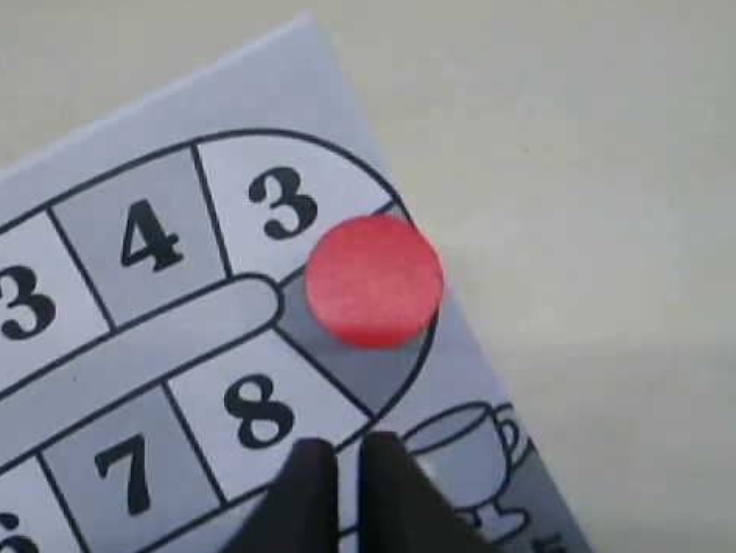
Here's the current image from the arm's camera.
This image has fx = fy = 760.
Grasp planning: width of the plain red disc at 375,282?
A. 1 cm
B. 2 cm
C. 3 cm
C
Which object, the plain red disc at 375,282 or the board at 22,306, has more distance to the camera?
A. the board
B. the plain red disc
A
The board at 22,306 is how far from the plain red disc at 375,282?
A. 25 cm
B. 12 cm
B
